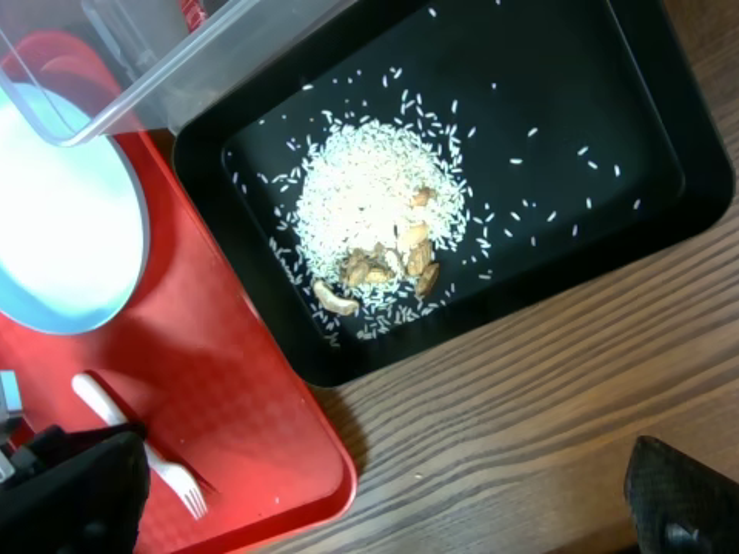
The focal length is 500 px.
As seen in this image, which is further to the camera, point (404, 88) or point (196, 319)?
point (196, 319)

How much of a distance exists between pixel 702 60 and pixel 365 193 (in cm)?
19.8

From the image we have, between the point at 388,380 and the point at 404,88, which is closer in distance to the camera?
the point at 404,88

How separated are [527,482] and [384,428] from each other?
0.356 ft

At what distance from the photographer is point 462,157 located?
0.977ft

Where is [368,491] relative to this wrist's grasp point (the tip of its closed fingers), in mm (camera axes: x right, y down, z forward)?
(-3, 133, 294)

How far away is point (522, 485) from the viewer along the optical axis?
353 millimetres

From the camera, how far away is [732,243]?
27.5 centimetres

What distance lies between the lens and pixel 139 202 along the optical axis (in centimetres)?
34.5

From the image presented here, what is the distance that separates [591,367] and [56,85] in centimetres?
34.9

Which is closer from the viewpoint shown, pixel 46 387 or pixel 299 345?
pixel 299 345

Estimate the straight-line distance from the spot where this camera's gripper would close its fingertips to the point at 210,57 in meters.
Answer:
0.214

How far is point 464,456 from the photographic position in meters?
0.358

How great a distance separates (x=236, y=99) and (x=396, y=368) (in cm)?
20.4

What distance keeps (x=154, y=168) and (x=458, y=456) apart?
29.7 cm

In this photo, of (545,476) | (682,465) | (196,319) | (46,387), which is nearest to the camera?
(682,465)

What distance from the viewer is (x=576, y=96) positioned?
0.273m

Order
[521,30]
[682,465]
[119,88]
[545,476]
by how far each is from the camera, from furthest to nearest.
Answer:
[545,476] > [119,88] > [521,30] > [682,465]

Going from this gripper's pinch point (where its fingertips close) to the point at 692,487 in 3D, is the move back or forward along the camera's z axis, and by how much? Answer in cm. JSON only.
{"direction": "back", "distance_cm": 2.1}

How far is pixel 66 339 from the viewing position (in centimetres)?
42.2

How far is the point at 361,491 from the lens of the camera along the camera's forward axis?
0.391 meters

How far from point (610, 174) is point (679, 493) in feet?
0.788

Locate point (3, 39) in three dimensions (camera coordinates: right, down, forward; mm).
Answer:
(-182, -118, 252)

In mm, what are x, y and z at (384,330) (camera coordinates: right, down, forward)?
(10, 37, 345)

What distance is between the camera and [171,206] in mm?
360

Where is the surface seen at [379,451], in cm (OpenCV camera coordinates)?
(0.8, 13.1, 37.6)

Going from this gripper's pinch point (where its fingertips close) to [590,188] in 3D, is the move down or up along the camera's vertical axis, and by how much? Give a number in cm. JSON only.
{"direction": "up", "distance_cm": 8.6}
